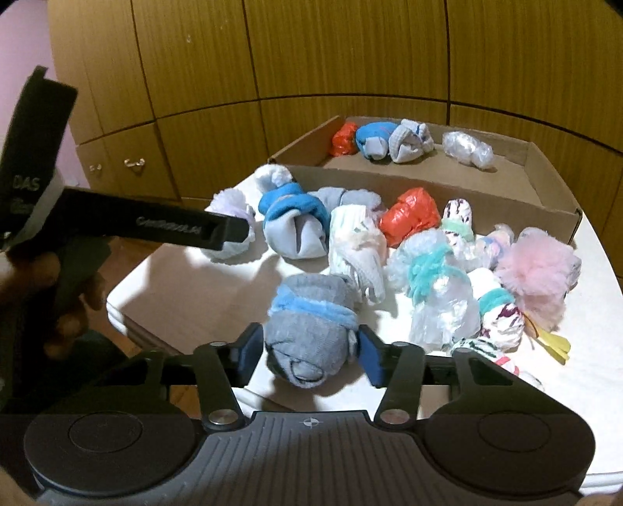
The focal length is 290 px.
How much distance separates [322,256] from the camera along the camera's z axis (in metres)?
0.233

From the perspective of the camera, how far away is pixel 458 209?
0.215 m

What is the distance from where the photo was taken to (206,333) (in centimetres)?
19.3

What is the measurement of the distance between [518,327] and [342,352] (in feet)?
0.379

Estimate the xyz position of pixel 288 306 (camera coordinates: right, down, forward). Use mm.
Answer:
(-10, 17, 128)

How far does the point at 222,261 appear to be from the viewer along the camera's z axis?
9.88 inches

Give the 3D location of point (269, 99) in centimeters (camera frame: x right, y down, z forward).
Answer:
(-7.8, -32.4, 48.4)

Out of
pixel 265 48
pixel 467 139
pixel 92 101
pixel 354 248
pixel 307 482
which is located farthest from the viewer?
pixel 92 101

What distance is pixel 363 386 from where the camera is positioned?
154 mm

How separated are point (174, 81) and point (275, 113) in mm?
295

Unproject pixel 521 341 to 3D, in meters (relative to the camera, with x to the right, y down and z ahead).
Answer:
(0.142, 0.049, 0.152)

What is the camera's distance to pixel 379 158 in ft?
1.170

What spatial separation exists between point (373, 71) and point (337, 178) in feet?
0.820

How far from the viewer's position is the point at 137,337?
0.219 metres

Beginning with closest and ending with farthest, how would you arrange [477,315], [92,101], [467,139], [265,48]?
[477,315]
[467,139]
[265,48]
[92,101]

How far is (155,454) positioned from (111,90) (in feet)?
3.249

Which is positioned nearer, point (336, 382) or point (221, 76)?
point (336, 382)

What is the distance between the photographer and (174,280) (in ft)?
0.792

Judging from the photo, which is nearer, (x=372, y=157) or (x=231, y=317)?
(x=231, y=317)

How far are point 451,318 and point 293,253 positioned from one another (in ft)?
0.415

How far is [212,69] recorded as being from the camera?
47.9cm

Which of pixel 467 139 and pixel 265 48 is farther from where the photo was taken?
pixel 265 48
